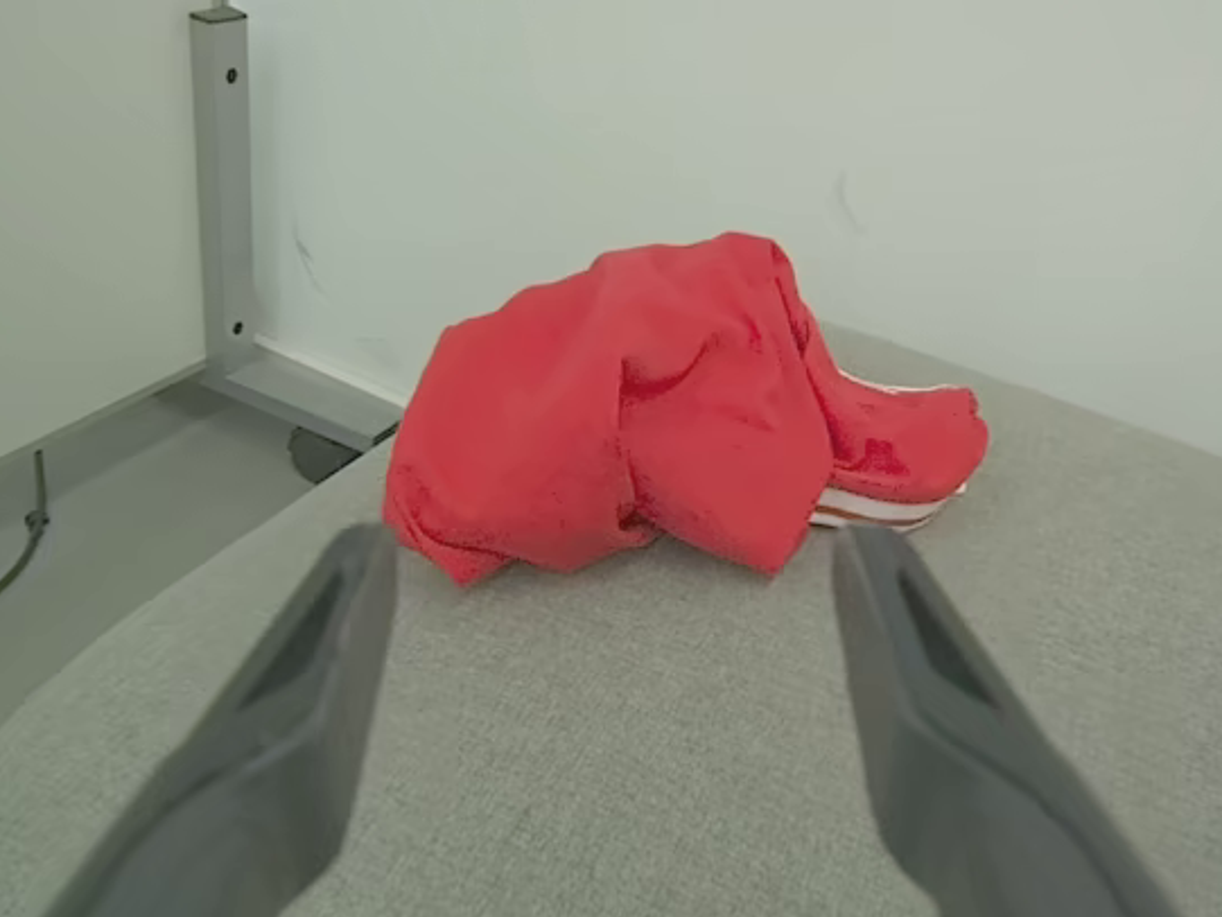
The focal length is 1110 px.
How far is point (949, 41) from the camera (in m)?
0.649
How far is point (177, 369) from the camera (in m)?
0.925
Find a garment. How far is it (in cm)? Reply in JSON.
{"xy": [660, 407], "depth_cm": 36.2}
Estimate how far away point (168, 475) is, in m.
0.952
